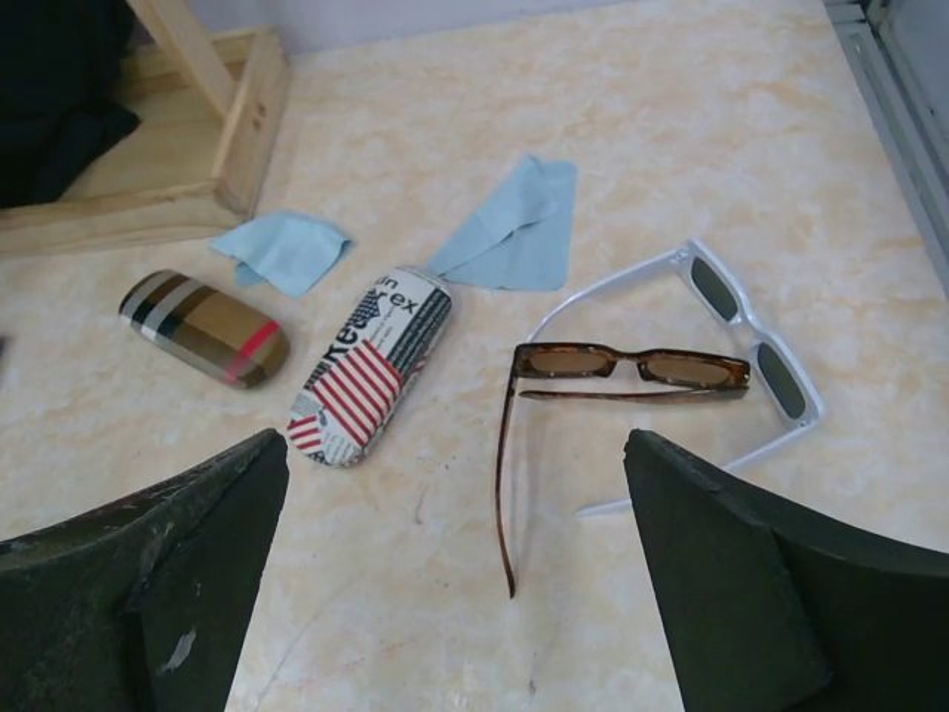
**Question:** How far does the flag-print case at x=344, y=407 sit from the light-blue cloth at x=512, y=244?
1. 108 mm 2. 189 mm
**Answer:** 2. 189 mm

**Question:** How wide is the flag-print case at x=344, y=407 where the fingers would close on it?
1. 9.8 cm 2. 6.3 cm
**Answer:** 2. 6.3 cm

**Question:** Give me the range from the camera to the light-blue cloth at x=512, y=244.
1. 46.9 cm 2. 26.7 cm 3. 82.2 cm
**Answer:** 1. 46.9 cm

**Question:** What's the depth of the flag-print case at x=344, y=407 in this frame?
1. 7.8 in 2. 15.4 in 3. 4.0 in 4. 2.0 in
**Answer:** 2. 15.4 in

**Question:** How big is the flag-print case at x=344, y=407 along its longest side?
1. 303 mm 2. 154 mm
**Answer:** 2. 154 mm

